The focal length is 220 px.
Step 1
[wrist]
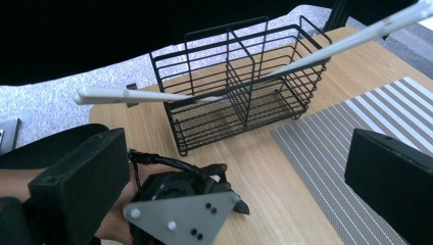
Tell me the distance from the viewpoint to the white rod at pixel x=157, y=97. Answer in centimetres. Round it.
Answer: 20 cm
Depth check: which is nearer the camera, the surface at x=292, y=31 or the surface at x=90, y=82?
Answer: The surface at x=90, y=82
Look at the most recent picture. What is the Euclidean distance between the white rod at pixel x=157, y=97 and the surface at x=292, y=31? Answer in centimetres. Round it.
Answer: 163 cm
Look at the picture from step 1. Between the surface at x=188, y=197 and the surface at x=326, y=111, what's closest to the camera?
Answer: The surface at x=188, y=197
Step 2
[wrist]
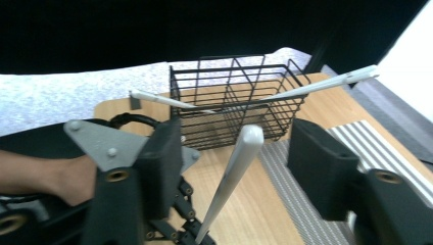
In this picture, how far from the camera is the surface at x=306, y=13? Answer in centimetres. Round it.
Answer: 140 cm
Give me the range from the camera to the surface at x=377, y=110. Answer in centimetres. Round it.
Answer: 158 cm
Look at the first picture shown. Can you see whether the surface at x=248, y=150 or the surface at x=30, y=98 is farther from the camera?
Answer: The surface at x=30, y=98
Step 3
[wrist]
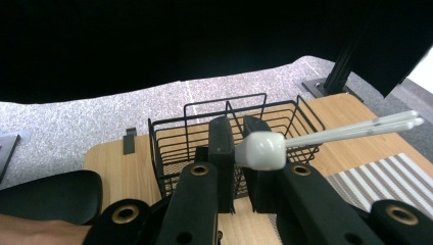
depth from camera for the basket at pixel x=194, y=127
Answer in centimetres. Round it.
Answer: 45 cm
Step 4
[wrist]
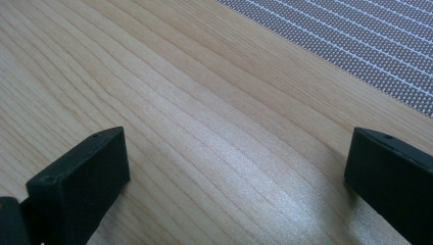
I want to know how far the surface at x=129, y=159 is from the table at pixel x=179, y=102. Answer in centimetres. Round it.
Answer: 4 cm
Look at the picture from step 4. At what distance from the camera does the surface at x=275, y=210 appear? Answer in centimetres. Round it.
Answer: 9 cm
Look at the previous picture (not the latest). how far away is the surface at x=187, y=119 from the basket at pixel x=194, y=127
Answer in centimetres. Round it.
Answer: 17 cm
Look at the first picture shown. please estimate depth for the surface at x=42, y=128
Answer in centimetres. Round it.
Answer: 116 cm
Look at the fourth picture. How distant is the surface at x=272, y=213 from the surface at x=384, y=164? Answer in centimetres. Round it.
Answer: 4 cm
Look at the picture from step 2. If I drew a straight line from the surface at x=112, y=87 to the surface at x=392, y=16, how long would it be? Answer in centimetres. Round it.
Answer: 165 cm
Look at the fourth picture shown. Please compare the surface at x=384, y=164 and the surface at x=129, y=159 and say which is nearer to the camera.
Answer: The surface at x=384, y=164
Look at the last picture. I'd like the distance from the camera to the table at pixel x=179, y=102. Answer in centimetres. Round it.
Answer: 11 cm
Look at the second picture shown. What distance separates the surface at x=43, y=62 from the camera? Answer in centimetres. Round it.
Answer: 105 cm
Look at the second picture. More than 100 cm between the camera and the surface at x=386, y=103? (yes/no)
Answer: Yes
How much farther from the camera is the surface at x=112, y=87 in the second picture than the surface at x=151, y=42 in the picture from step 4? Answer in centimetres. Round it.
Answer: 125 cm
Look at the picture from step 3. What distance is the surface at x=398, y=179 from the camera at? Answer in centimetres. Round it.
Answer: 38 cm
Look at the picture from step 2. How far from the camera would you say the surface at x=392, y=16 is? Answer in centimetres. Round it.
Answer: 120 cm
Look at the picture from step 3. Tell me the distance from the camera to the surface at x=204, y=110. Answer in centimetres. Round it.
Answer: 138 cm
